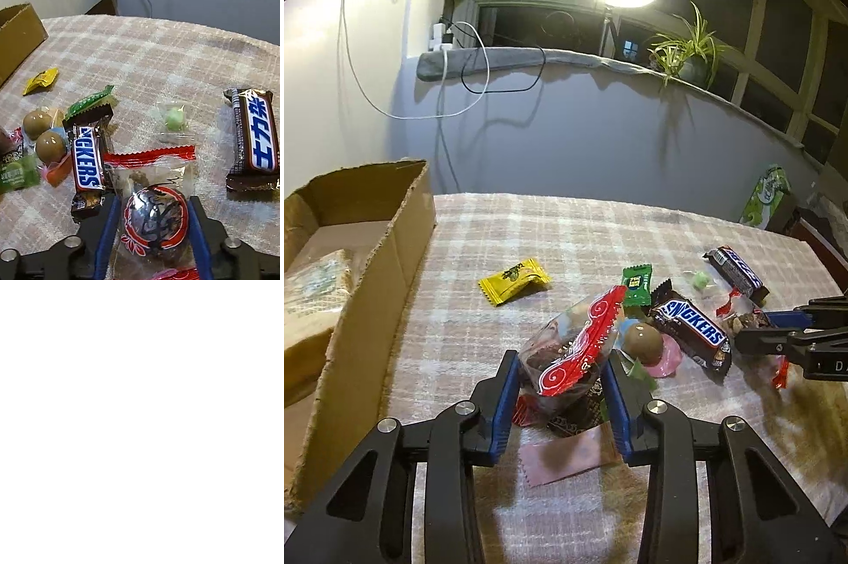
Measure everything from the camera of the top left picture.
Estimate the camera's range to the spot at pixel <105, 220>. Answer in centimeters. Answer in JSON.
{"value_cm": 9.2}

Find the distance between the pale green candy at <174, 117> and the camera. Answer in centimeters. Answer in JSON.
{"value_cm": 15.1}

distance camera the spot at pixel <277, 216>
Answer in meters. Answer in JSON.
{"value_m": 0.109}

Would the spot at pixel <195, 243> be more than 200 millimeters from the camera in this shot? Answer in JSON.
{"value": false}

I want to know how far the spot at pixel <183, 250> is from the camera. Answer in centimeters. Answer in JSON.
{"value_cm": 9.8}

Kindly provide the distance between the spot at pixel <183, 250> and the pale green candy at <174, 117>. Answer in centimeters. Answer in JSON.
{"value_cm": 8.8}

